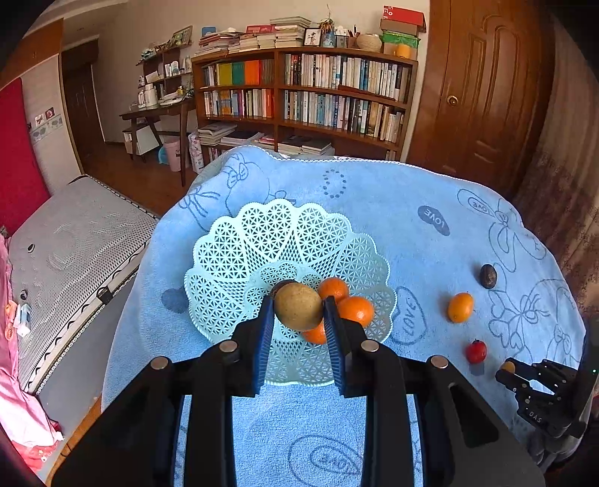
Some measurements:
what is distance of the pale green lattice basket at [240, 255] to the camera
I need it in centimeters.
27.4 cm
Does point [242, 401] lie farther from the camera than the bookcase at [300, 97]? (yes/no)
No
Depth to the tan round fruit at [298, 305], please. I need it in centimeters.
11.4 cm
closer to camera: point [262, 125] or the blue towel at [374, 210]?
The blue towel at [374, 210]
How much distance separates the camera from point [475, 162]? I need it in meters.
1.077 m
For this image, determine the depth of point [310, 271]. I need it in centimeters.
29.6 cm
